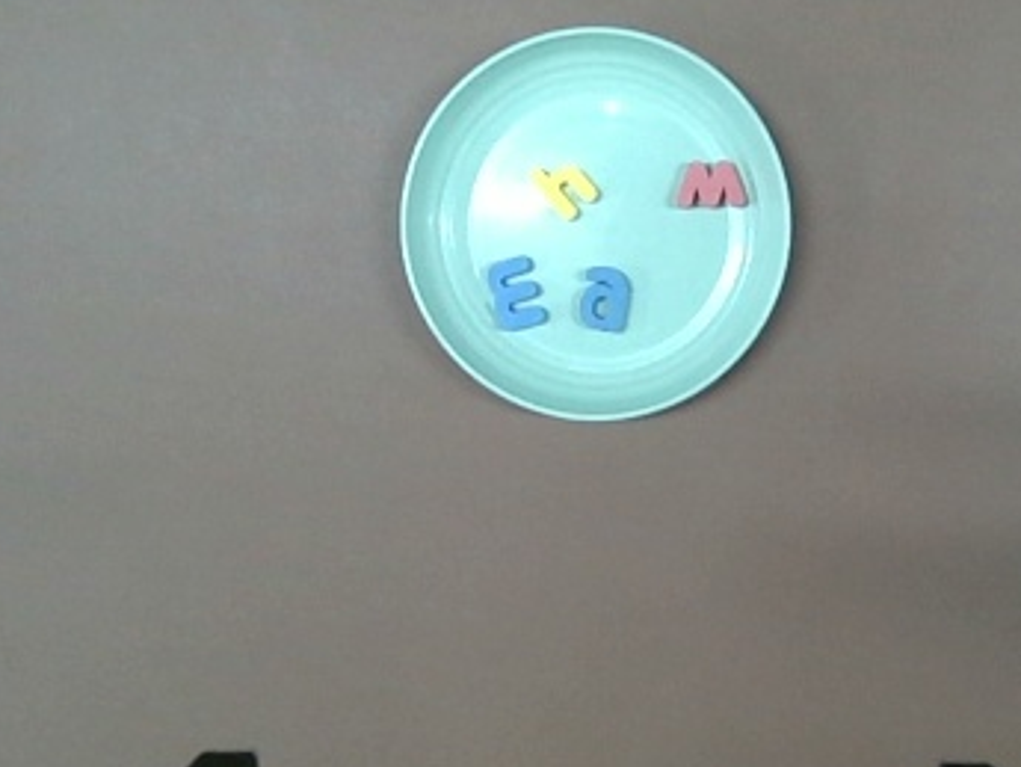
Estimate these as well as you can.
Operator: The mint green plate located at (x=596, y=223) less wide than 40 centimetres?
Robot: Yes
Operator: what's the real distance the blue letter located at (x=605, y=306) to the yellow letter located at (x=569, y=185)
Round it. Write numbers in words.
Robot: Seven centimetres
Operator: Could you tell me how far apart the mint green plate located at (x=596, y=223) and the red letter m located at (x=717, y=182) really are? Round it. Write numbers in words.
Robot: Seven centimetres
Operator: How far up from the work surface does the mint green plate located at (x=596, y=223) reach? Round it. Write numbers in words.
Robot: Two centimetres
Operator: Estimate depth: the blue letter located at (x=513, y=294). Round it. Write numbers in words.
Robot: Sixty-one centimetres
